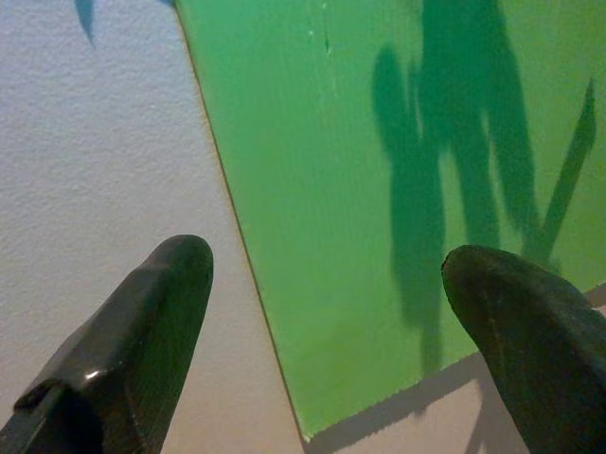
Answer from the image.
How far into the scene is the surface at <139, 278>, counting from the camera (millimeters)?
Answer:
74 mm
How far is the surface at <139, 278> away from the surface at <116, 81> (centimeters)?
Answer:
10.2 cm
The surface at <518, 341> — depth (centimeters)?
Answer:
7.2 cm
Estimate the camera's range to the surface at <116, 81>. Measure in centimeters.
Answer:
14.3 cm
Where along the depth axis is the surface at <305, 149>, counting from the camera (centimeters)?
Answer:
17.9 cm
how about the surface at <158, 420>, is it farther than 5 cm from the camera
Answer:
yes
